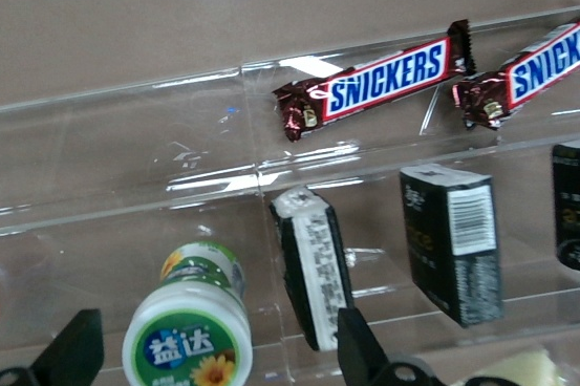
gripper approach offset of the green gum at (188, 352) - 1.1 cm
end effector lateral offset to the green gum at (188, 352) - 1.6 cm left
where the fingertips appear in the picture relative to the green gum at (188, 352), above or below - above
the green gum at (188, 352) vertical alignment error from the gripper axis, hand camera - 2.4 cm down
